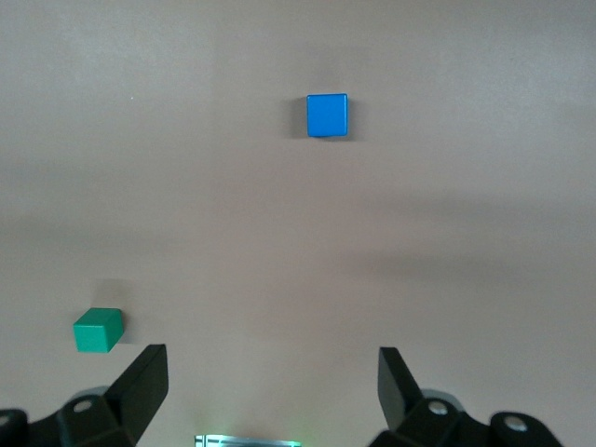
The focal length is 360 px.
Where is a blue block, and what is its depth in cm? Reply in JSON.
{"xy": [326, 109], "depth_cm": 43.7}
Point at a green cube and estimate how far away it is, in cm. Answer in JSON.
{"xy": [98, 330], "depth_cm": 53.8}
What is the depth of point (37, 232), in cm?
54.1
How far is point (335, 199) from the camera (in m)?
0.52
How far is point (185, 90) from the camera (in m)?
0.48
